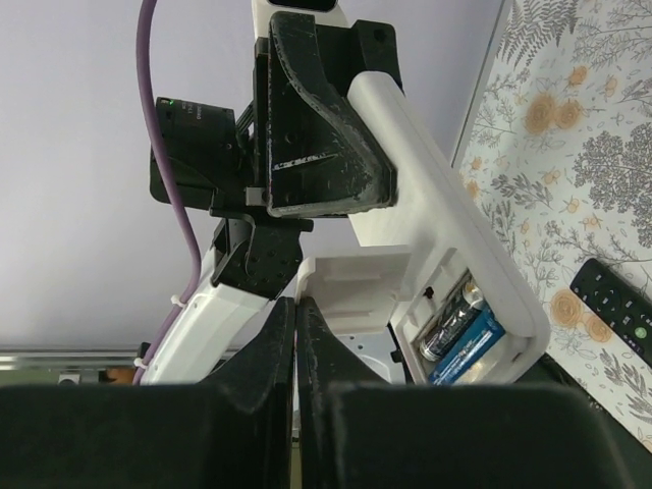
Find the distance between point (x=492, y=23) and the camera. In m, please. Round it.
Close to 0.63m.
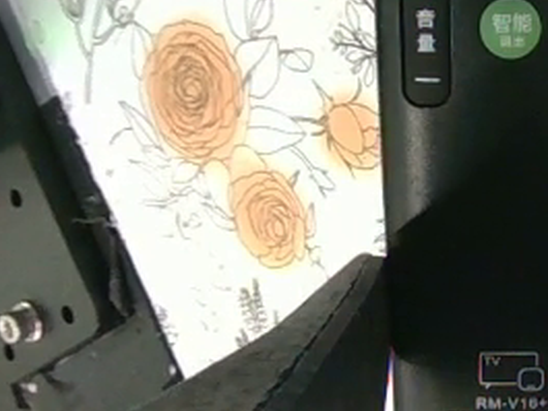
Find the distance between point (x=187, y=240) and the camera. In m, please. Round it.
Close to 0.27m.
